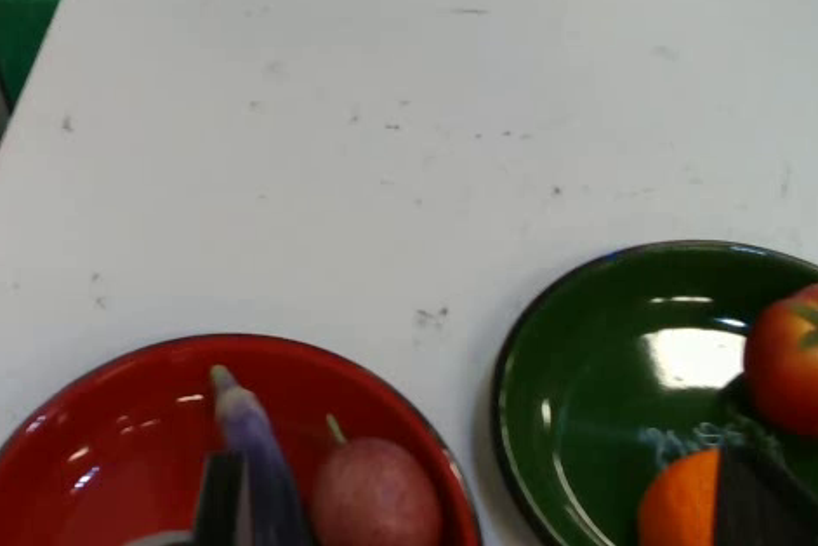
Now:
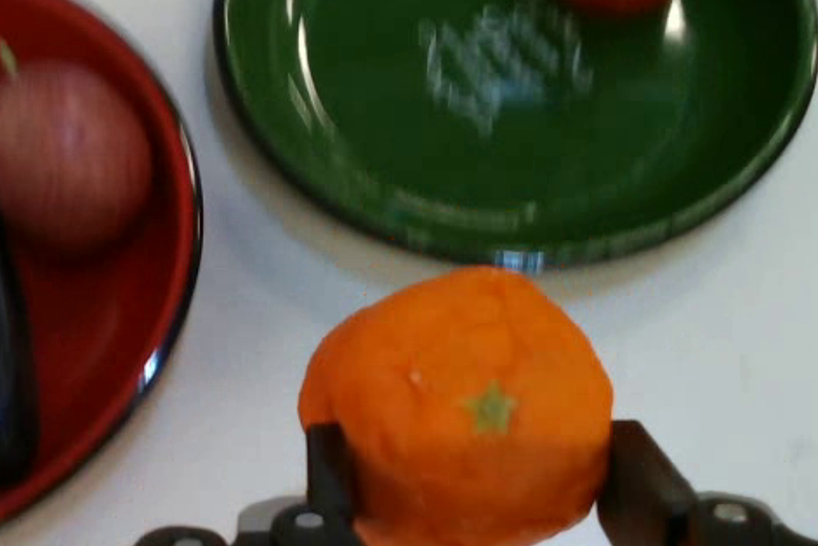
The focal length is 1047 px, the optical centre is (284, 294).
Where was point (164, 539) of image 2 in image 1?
on the gripper
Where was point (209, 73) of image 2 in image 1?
[480, 450]
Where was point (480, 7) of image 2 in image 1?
[698, 423]
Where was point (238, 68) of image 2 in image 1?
[511, 454]
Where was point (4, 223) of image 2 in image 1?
out of view
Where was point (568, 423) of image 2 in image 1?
out of view
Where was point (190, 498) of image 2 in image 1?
out of view
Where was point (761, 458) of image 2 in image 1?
out of view
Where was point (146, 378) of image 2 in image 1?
out of view
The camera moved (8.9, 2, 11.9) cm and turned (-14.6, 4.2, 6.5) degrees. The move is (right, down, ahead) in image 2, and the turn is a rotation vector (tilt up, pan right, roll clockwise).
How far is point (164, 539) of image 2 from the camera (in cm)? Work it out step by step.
Match in image 1: it moves with the camera, so can't triangulate
Estimated depth ~ 13.3 cm
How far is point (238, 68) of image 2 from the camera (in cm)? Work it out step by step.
Match in image 1: (511, 454)
Lens distortion: small
Corrected for the turn = (511, 454) rotated by (14.6, -4.2, -6.5) degrees = (432, 164)
Shift in x = 432 - 238 = 194 px
Pixels from centre = 432 - 284 = 148 px
Depth = (focal length * move right - pixels from centre * move ahead) / shift = (1047 * 8.9 - 148 * 11.9) / 194 = (9318.3 - 1761.2) / 194 = 7557.1 / 194 = 39.0 cm
